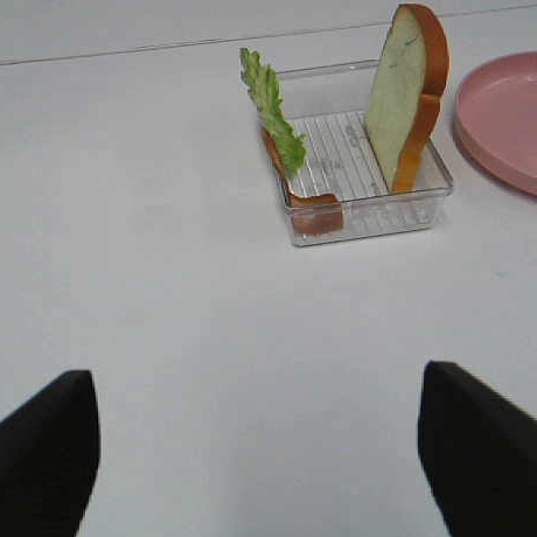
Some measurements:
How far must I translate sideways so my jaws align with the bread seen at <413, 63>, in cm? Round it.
13 centimetres to the right
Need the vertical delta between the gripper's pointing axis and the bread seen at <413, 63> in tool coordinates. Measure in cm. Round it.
5 centimetres up
